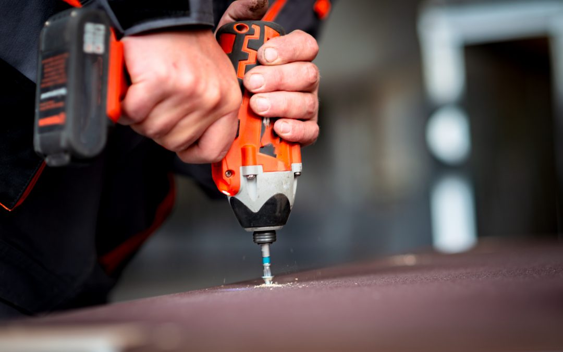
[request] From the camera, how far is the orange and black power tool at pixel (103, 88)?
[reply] 540 mm
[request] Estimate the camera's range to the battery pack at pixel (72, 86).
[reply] 524 mm
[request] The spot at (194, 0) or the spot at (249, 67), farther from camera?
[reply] the spot at (249, 67)
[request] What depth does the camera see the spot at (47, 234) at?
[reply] 749 mm
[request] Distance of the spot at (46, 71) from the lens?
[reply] 542 mm
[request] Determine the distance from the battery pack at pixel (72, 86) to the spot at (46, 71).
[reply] 31 mm
